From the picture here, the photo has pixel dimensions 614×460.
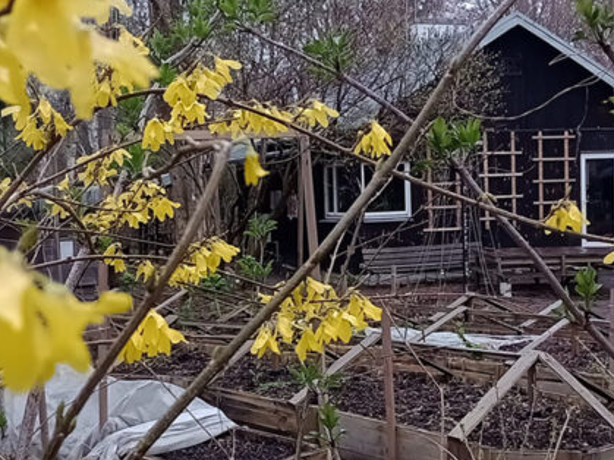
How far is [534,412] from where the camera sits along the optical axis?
622 centimetres

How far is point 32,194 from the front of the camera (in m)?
2.61

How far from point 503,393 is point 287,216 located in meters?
11.2

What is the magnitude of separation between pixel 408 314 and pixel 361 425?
12.7ft

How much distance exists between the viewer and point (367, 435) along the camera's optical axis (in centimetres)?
616

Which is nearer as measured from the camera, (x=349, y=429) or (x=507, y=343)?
(x=349, y=429)

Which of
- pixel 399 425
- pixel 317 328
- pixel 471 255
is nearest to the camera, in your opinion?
pixel 317 328

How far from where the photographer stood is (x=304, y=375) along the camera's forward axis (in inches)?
123

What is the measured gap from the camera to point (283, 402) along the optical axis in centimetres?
654

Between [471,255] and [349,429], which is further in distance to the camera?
[471,255]

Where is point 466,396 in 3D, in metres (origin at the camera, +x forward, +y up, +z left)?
(6.76, -1.19, -1.14)

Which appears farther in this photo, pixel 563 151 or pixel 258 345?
pixel 563 151

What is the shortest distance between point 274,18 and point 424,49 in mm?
12340

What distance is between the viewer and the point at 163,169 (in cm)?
190

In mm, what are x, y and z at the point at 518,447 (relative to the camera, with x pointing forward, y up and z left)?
(5652, -1310, -1265)

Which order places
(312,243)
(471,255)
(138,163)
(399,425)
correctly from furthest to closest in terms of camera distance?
(471,255) → (399,425) → (312,243) → (138,163)

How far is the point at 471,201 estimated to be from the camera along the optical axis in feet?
5.88

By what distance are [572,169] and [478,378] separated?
34.4ft

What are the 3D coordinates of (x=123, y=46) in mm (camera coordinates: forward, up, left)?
(770, 143, 141)

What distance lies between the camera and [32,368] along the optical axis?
1.74ft

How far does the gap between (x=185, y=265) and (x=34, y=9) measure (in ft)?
7.26

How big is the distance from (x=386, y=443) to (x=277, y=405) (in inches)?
34.9

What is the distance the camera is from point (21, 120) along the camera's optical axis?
2.35 m
